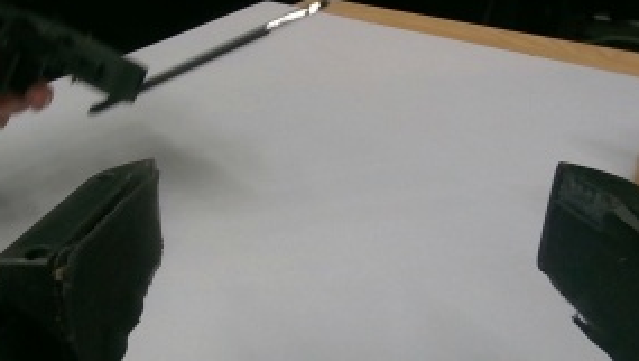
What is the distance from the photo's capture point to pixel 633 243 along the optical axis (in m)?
0.07

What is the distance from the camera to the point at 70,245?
67mm

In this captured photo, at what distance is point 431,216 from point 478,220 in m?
0.03

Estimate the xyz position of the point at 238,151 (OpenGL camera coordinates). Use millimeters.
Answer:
(-63, 23, -378)

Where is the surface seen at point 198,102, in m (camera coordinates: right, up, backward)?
(-0.115, 0.075, -0.457)

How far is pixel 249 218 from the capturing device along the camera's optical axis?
0.31 metres

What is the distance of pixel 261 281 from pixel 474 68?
291mm

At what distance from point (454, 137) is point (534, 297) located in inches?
5.82

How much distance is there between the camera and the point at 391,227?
29.0 cm

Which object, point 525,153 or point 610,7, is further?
point 610,7

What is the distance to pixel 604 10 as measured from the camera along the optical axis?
203.7 cm

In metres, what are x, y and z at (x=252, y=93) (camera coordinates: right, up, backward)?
(-0.064, 0.083, -0.458)

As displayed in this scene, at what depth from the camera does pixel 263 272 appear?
0.27 metres

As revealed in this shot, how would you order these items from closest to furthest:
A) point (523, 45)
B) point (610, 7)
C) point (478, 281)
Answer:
point (478, 281)
point (523, 45)
point (610, 7)

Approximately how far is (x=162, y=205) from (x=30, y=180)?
0.13m

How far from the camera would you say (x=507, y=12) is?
5.036 ft

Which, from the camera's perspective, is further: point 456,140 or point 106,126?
point 106,126

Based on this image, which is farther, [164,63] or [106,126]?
[164,63]

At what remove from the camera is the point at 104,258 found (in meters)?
0.07

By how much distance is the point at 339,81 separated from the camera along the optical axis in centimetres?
45.3

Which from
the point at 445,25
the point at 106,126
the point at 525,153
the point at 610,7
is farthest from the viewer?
the point at 610,7

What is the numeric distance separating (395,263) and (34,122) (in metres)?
0.39

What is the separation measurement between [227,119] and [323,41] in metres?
0.18
